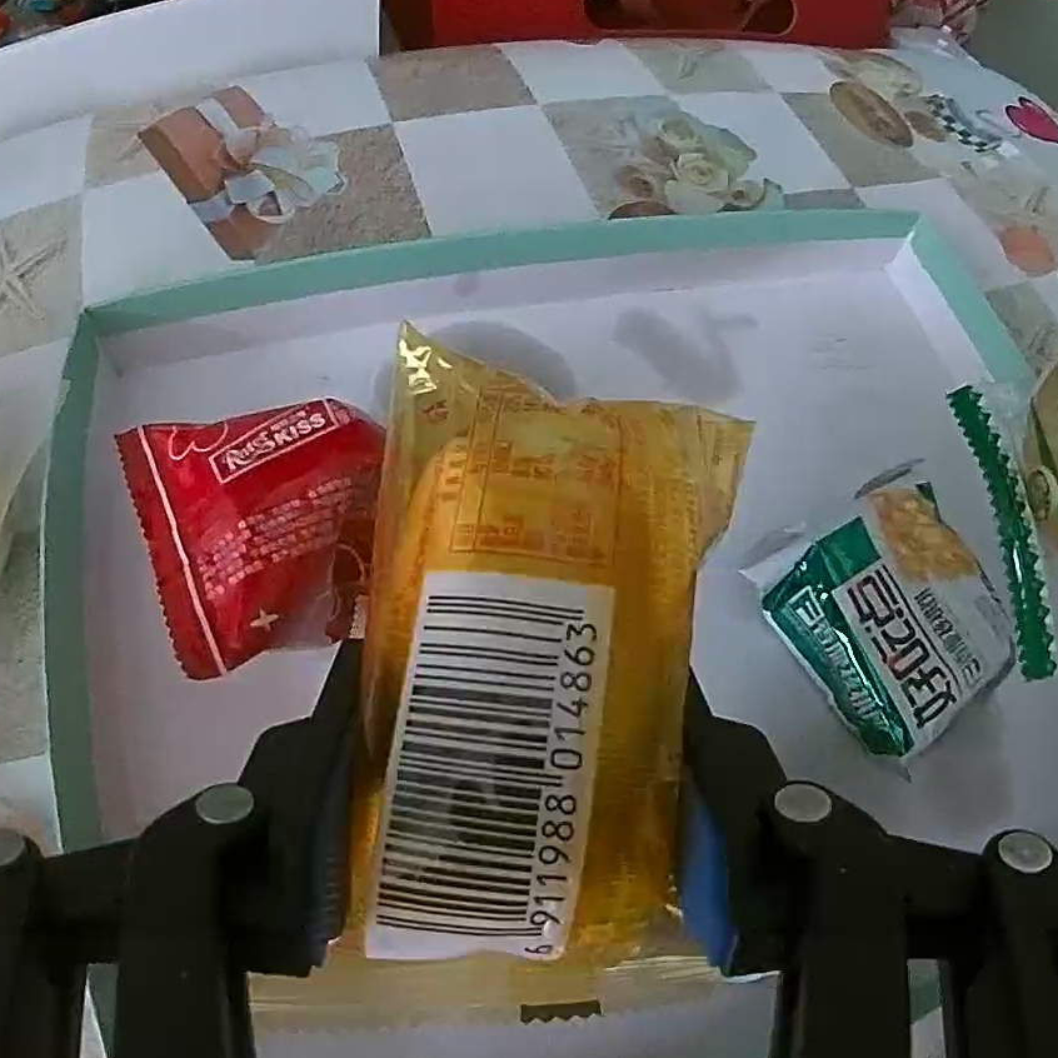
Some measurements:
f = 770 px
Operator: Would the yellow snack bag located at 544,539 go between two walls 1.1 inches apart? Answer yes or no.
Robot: No.
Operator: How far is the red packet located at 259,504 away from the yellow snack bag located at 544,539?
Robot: 0.073 metres.
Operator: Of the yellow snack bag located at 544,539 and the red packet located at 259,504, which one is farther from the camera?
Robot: The red packet.
